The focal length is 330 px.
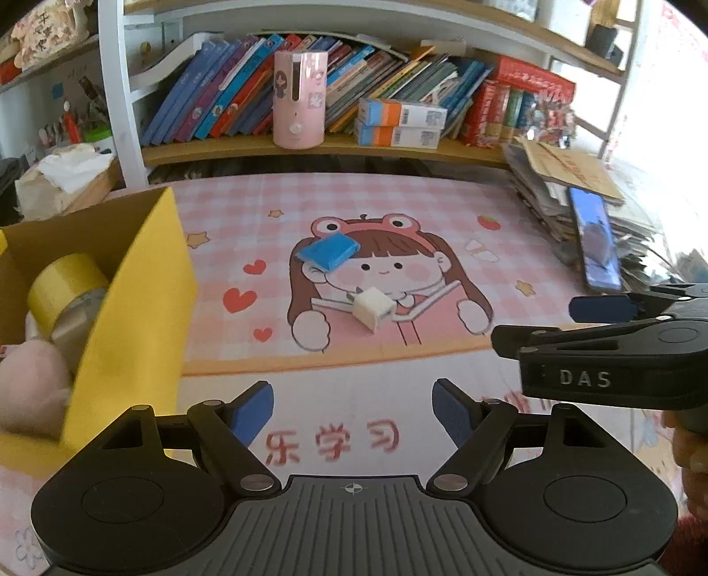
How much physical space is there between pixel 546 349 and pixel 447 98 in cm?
58.5

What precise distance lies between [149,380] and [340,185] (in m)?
0.40

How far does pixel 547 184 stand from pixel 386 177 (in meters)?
0.26

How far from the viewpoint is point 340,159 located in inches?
22.38

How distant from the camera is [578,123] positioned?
0.55m

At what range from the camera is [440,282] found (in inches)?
13.89

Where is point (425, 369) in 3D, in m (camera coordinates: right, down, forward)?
(0.059, 0.054, 0.274)

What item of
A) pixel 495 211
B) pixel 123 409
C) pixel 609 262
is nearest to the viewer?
pixel 123 409

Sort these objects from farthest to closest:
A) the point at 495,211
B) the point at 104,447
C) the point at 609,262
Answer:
the point at 495,211 > the point at 609,262 > the point at 104,447

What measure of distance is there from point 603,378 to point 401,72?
566 millimetres

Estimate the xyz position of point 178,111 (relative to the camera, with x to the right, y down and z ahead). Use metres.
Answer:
(-0.323, -0.356, 0.463)

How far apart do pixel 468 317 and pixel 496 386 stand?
82 millimetres

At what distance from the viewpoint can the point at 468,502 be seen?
5.3 centimetres

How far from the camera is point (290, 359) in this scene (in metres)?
0.27

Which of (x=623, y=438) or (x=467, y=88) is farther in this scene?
(x=467, y=88)

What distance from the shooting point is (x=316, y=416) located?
238mm

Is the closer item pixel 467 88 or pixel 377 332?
pixel 377 332

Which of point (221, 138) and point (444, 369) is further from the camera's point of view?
point (221, 138)

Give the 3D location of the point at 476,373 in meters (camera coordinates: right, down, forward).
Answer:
(0.107, 0.059, 0.275)

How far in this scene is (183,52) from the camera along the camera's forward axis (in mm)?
357

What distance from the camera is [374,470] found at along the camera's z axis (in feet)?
0.70

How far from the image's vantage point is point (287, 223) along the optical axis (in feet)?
1.33

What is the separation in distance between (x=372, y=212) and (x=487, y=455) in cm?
40.5
